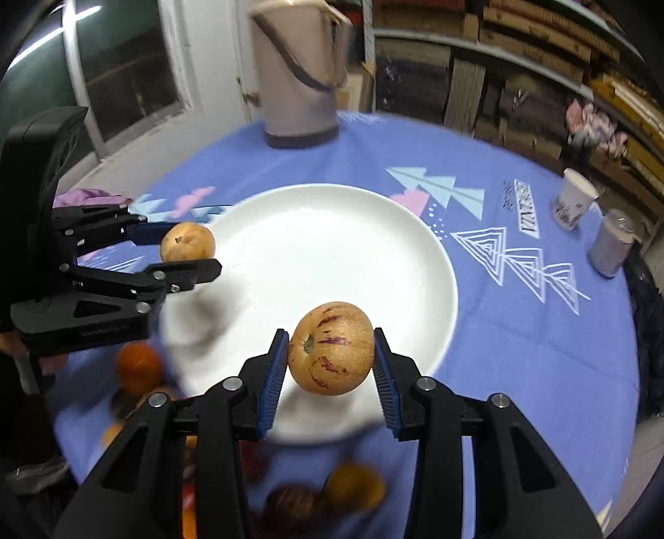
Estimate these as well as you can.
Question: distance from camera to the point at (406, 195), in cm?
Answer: 32.9cm.

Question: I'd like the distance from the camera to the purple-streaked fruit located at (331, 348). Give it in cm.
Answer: 10.2cm.

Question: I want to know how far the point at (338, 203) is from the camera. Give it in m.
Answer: 0.281m.

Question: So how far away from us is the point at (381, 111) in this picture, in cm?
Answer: 119.3cm.

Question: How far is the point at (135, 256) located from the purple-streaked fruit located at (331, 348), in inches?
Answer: 13.4in.

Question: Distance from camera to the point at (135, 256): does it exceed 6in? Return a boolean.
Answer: True

